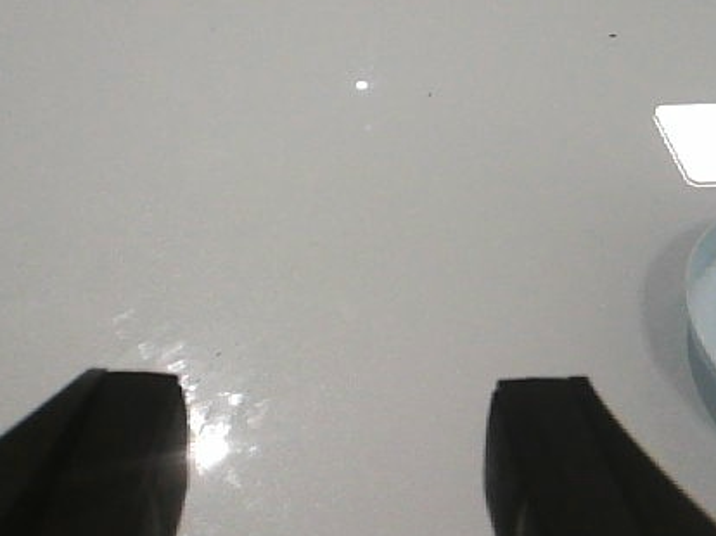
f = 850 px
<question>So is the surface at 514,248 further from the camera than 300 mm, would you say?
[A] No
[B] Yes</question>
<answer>B</answer>
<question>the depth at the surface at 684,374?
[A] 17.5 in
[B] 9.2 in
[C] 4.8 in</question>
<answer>A</answer>
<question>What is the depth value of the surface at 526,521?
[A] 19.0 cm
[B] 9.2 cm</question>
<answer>B</answer>
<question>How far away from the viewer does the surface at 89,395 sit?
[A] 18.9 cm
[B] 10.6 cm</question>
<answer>B</answer>
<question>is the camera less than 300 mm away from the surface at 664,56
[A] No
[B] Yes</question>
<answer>A</answer>
